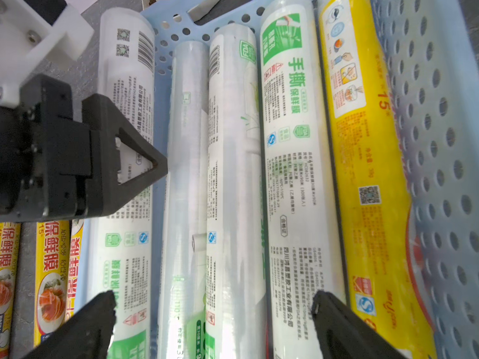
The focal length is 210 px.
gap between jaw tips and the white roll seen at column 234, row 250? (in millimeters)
63
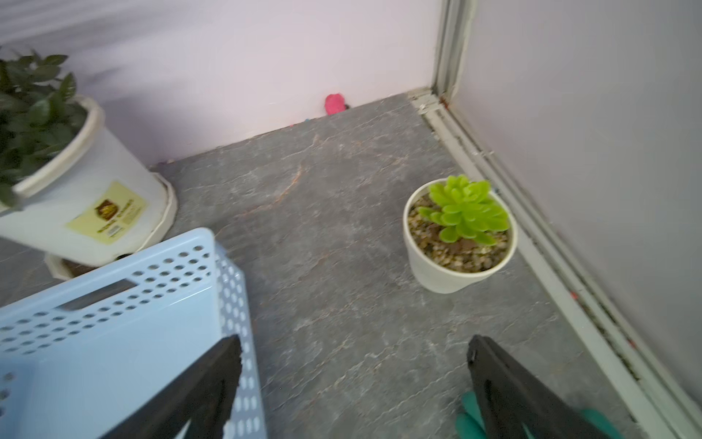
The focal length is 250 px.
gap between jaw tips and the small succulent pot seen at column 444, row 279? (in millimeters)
135
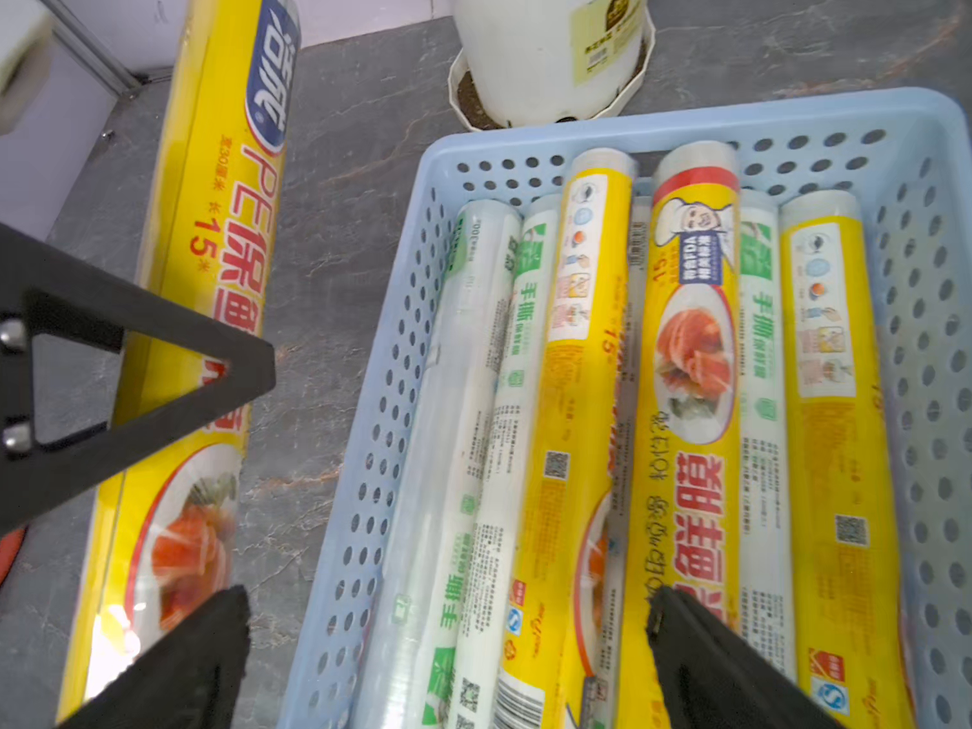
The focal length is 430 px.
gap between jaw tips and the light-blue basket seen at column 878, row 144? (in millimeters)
283
